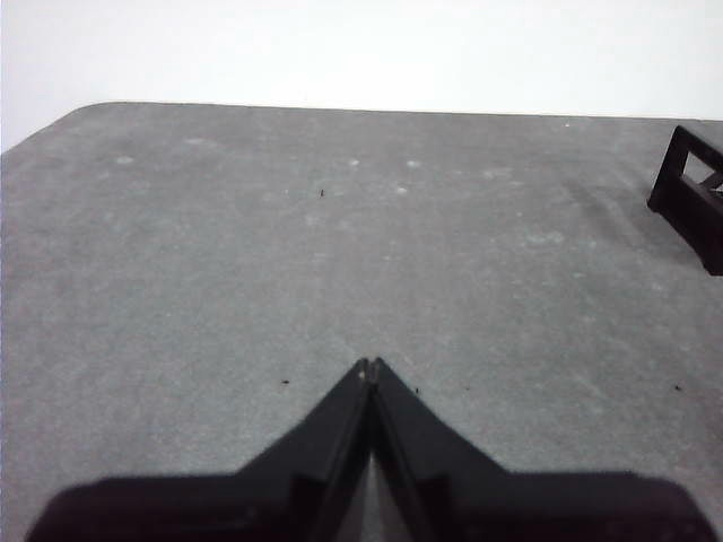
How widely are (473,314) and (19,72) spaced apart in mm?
713

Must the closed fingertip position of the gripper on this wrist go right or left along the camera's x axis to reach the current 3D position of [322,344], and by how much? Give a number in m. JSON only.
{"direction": "left", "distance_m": 0.029}

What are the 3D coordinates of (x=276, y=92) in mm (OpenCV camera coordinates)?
(-130, -249, 713)

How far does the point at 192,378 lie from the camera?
0.287m

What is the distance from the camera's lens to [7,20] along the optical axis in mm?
658

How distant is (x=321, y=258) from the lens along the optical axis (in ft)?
1.299

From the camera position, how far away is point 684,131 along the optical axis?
1.447 feet

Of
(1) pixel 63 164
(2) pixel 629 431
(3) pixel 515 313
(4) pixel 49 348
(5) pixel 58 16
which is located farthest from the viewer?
(5) pixel 58 16

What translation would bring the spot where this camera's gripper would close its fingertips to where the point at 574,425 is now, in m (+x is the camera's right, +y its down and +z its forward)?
(0.107, 0.053, 0.136)

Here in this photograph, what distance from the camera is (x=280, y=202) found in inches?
18.58

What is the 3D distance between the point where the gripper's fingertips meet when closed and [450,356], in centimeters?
18.5

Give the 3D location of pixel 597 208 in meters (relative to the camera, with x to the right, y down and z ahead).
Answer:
(0.213, -0.059, 0.482)

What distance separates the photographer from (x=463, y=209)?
47.4cm

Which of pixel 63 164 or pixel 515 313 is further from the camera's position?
pixel 63 164

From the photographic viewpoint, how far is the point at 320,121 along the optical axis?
0.678 m

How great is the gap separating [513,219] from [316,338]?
9.11 inches

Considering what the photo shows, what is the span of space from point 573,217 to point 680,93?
15.98 inches

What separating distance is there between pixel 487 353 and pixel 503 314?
1.69 inches

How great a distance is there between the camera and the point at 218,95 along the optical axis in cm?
71.6

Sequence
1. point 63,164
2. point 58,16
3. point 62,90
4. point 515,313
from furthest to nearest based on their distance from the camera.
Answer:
point 62,90
point 58,16
point 63,164
point 515,313

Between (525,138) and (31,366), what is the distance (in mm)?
569

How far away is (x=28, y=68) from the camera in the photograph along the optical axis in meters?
0.692

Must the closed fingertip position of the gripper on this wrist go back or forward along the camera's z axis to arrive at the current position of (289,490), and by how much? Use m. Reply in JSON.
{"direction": "back", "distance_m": 0.077}

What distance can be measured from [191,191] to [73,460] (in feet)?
0.964

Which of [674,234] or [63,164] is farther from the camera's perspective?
[63,164]

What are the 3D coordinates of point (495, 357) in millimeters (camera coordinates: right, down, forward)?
(76, 52, 309)

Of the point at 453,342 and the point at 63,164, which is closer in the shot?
the point at 453,342
